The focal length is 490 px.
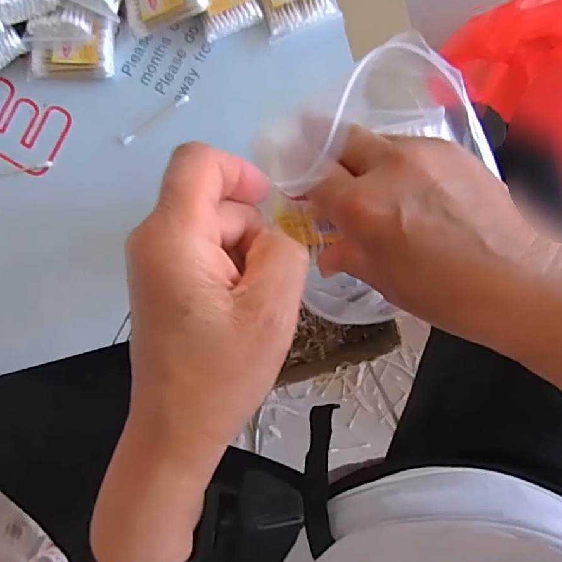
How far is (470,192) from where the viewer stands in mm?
196

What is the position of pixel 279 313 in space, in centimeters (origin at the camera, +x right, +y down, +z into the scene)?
(-0.1, 1.1, 17.4)

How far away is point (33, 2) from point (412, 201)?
1.290 ft

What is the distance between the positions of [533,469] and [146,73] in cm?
46.0

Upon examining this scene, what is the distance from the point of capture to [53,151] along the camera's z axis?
0.449 m

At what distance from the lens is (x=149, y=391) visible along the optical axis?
18.1 cm

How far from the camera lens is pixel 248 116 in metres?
0.437

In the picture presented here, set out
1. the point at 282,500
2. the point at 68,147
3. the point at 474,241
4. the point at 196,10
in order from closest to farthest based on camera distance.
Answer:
the point at 474,241
the point at 282,500
the point at 196,10
the point at 68,147

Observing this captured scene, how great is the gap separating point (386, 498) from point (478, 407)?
0.112 metres

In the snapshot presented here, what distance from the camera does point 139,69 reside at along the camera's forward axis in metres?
0.441

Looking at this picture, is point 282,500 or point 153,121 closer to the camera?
point 282,500

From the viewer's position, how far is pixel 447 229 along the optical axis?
0.190 m

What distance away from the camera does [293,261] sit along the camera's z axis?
184mm

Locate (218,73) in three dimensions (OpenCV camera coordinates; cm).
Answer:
(-5.8, -19.3, 43.7)

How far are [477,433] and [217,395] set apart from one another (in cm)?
29.7

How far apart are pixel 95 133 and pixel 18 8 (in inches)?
4.62

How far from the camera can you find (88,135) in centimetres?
44.5

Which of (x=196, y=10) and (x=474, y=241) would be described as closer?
(x=474, y=241)

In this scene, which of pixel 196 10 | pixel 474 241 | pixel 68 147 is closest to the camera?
pixel 474 241

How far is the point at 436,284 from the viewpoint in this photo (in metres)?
0.196

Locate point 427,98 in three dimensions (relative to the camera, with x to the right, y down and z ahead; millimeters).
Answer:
(74, -93, 245)

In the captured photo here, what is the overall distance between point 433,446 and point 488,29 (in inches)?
19.28

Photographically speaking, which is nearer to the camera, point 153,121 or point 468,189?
point 468,189
